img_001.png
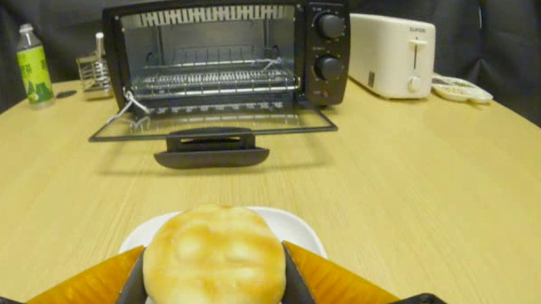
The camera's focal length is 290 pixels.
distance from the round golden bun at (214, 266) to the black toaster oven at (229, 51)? 549 millimeters
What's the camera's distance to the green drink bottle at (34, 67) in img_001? 409 millimeters
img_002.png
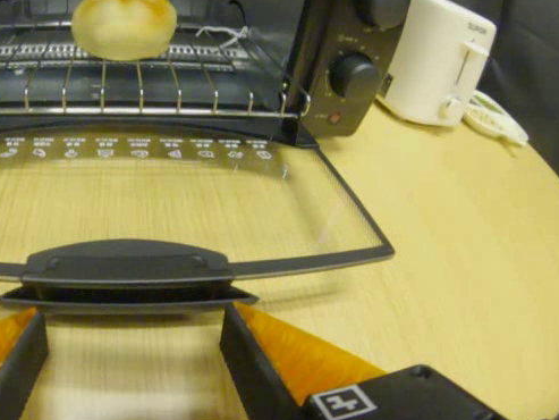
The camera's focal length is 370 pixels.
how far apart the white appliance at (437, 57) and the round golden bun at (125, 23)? 314 millimeters
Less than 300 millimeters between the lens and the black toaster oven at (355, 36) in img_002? Yes
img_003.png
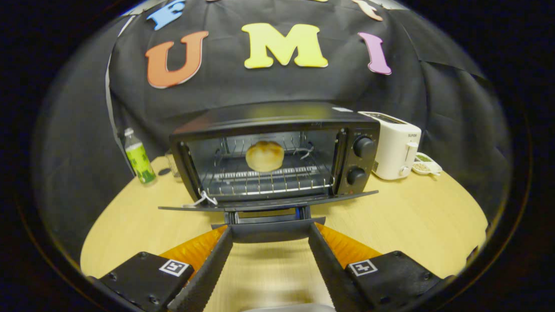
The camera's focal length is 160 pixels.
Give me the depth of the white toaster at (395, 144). 313 millimeters
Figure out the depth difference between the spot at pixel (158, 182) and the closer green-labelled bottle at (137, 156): 70 millimeters
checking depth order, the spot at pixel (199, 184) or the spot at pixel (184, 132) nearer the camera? The spot at pixel (184, 132)
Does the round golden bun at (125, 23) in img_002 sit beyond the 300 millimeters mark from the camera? No
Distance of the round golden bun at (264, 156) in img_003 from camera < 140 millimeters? No
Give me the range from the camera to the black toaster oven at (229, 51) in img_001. 568 millimeters
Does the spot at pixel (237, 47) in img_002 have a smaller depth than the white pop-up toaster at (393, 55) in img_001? Yes
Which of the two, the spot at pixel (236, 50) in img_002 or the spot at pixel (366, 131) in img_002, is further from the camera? The spot at pixel (366, 131) in img_002
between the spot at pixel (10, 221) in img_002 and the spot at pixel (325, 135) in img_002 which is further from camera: The spot at pixel (325, 135) in img_002
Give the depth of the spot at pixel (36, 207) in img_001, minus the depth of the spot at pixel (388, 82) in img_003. -394 millimeters
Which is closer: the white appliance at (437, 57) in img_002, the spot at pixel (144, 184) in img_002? The spot at pixel (144, 184) in img_002
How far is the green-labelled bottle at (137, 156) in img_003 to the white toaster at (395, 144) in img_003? 670 millimeters
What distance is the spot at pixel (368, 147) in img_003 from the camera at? 227 millimeters
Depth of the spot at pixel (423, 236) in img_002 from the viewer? 274 millimeters
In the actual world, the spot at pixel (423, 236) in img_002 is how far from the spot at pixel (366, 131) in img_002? 143 millimeters
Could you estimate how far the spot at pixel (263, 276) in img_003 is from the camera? 170 millimeters
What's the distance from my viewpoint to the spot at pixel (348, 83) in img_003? 598 millimeters
